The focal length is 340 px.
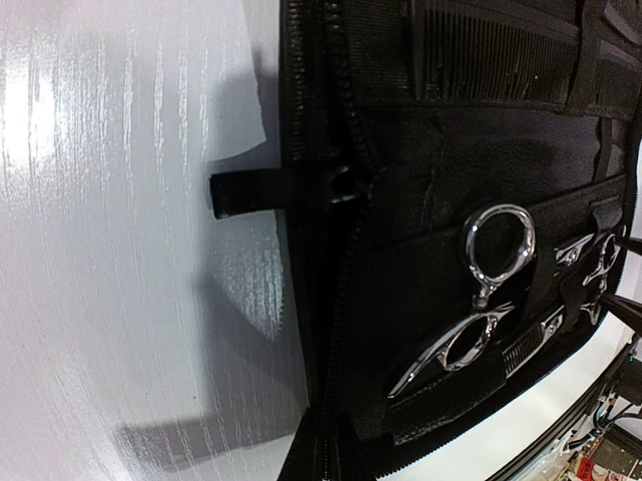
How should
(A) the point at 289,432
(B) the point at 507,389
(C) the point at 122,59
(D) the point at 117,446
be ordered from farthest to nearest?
(B) the point at 507,389
(A) the point at 289,432
(D) the point at 117,446
(C) the point at 122,59

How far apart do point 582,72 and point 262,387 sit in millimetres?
144

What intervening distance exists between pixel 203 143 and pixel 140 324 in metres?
0.04

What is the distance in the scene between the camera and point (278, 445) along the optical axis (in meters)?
0.09

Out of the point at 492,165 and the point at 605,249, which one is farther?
the point at 605,249

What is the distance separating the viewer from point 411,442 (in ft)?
0.34

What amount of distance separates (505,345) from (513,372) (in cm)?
1.7

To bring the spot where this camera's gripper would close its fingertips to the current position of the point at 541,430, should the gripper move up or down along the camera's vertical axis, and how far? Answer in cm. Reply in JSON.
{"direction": "down", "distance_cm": 12.4}

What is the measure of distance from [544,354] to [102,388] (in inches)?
6.77

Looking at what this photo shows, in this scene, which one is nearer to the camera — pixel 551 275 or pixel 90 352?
pixel 90 352

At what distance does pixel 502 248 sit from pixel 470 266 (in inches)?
0.56

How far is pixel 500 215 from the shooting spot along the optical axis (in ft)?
0.28

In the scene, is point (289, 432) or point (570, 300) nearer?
point (289, 432)

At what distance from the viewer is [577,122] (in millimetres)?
97

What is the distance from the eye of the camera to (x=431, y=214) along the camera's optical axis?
0.259 feet

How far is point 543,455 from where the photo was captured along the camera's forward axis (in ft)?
0.94

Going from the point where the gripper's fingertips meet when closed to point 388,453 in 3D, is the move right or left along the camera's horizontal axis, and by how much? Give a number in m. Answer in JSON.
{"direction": "right", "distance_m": 0.023}

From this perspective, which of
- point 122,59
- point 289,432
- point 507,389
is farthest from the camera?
point 507,389

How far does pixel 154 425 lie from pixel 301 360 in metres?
0.04

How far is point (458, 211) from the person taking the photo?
83mm

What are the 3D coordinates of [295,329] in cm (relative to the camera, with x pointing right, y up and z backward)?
(-0.4, -2.1, -8.2)

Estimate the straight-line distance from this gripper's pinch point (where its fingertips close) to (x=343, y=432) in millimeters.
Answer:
18

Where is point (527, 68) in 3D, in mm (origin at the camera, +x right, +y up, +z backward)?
(59, 47, -73)

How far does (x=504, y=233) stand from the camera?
90 millimetres

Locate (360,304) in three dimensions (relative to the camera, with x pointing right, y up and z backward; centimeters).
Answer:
(1.1, -1.4, -7.8)

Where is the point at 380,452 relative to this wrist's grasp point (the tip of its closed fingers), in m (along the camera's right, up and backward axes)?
(0.020, -0.016, -0.006)

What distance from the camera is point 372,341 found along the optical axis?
0.274 feet
